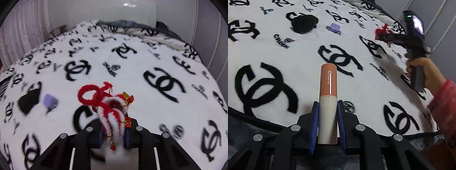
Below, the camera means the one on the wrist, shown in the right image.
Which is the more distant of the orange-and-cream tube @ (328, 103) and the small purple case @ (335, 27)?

the small purple case

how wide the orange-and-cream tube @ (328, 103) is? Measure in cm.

1.7cm

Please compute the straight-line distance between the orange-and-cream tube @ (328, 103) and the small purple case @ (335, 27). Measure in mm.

317mm

